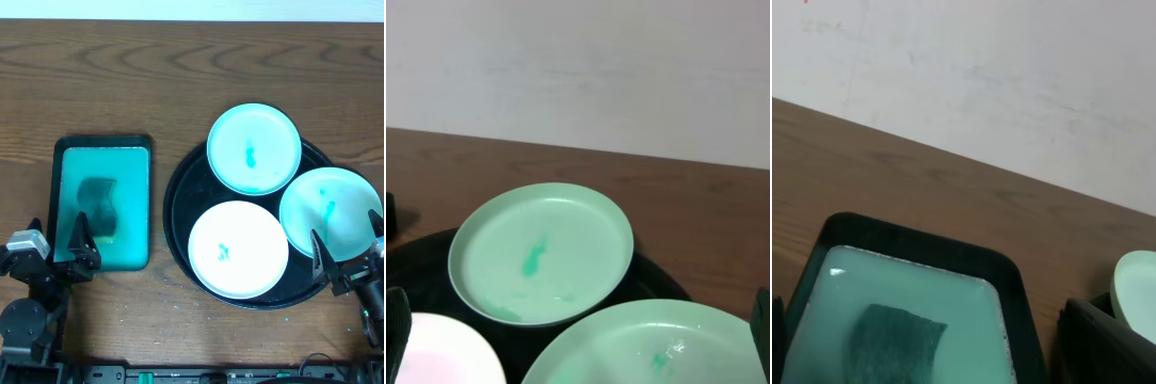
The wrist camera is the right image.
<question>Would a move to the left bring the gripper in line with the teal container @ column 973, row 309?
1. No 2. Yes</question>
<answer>1</answer>
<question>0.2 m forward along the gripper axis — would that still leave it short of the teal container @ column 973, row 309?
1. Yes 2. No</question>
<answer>2</answer>
